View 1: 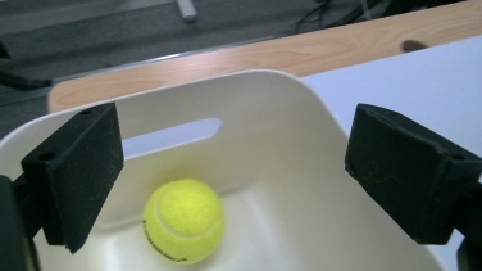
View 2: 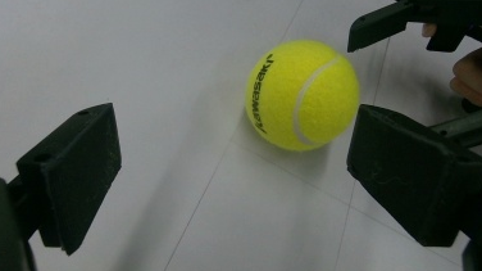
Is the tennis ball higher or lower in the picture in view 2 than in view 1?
higher
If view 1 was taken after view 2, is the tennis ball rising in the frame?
no
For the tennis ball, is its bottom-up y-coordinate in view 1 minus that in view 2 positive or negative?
negative
